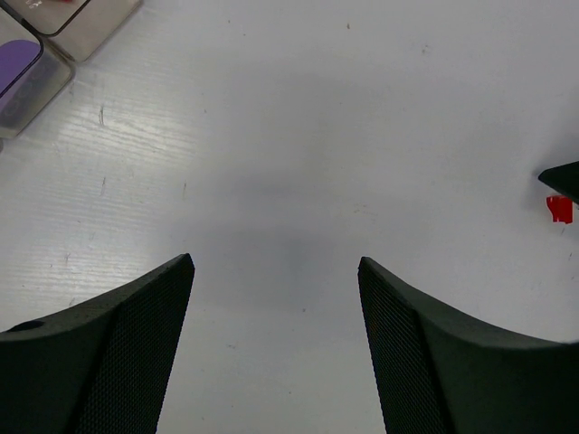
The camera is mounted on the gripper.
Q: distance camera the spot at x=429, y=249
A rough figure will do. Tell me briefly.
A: From the lens, the spot at x=429, y=249 is about 37 cm away.
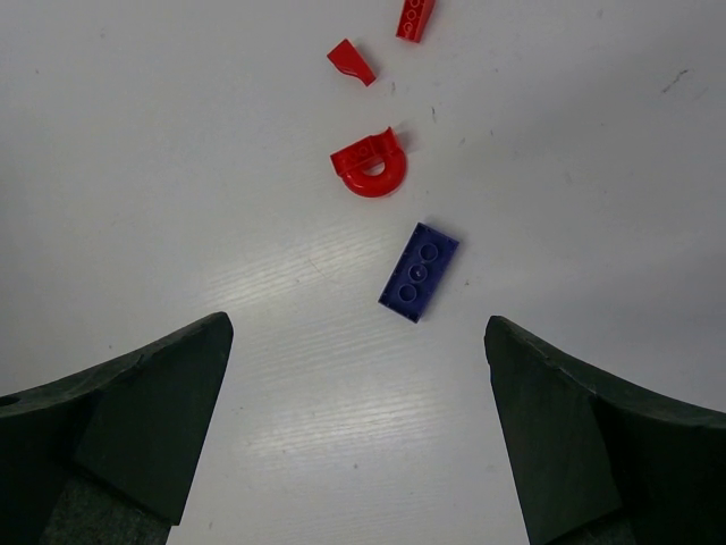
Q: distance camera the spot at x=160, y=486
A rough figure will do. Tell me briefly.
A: From the lens, the spot at x=160, y=486 is about 10 cm away.
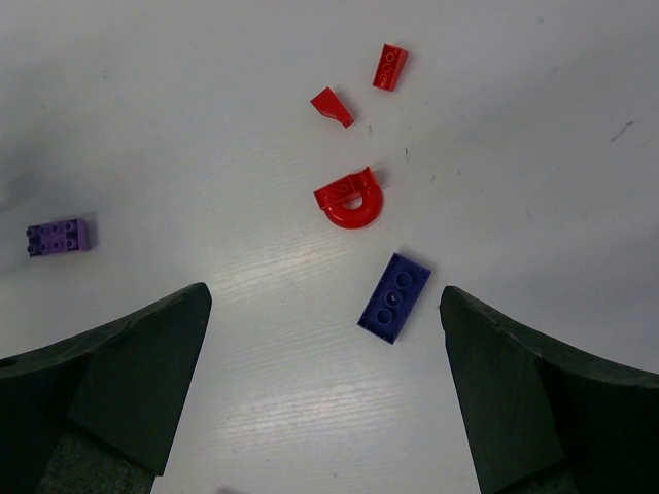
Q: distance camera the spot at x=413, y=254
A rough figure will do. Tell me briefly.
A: From the lens, the spot at x=413, y=254 is about 32 cm away.
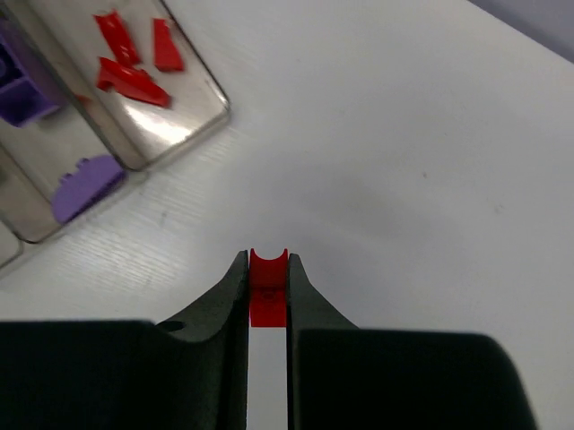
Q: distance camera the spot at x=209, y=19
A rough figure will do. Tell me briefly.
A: From the lens, the spot at x=209, y=19 is about 26 cm away.
